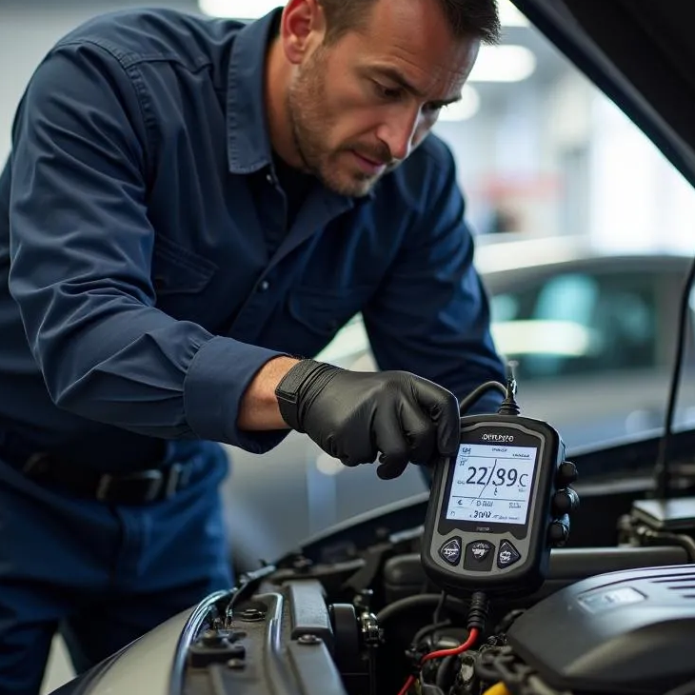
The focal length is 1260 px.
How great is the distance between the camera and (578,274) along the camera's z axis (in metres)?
3.98

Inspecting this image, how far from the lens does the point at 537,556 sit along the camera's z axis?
1303mm

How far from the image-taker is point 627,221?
1291cm

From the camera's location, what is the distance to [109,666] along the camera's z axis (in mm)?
1288

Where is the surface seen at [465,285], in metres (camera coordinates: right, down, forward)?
(0.19, -0.10, 2.07)

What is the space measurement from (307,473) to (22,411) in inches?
67.1

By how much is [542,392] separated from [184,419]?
2.59 m

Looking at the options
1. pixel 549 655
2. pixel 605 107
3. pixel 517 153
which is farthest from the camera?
pixel 517 153

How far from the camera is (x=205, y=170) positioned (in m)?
1.79

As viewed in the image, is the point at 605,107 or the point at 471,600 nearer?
the point at 471,600

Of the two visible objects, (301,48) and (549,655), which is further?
(301,48)

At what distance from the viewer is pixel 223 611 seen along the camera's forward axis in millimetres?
1439

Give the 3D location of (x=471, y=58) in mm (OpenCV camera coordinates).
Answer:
(171, -397, 1722)

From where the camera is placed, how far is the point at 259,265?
1.82 meters

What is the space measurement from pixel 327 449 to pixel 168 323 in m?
0.24

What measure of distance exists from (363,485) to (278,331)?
5.31ft

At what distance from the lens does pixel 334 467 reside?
3443 millimetres

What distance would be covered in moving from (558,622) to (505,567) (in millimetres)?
185

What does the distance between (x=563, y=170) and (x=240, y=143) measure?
12.8m

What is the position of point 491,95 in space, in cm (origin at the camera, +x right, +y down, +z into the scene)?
(172, -300, 1494)

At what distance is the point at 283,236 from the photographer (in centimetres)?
185

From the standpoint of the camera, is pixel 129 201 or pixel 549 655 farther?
pixel 129 201

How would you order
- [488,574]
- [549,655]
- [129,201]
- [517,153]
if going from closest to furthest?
[549,655]
[488,574]
[129,201]
[517,153]
